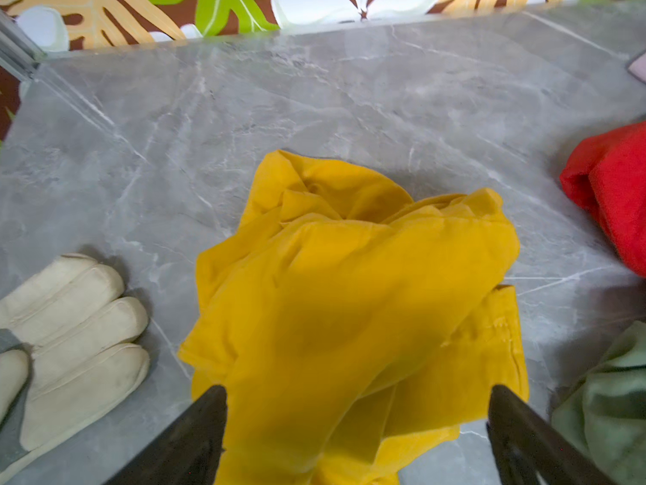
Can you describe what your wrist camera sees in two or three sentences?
A crumpled yellow cloth lies in the middle of a grey marble-patterned surface, with two dark gripper fingers at the bottom edge of the view. A pale glove with grey parts is on the left, and red and greyish-green fabric items are partly visible on the right. Along the top is a brown strip with a colourful leaf pattern.

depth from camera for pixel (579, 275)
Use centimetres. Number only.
21.1

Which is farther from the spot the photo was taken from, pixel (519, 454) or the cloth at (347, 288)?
cloth at (347, 288)

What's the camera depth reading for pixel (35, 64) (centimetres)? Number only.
45.5

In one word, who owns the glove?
Unknown

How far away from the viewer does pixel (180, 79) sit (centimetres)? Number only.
37.1

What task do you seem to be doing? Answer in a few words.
Probably picking up or sorting fabric items

